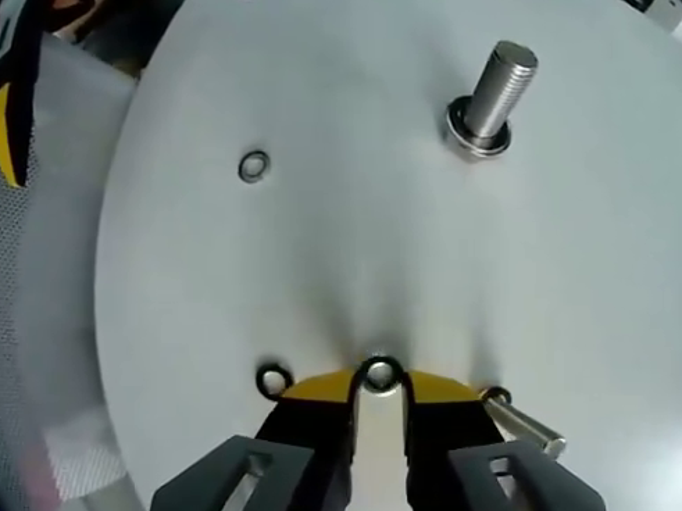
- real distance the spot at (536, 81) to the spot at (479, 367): 7.6 inches
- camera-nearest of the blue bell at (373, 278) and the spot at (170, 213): Not in the image
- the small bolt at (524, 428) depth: 2.9 inches
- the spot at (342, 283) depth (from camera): 5.3 inches
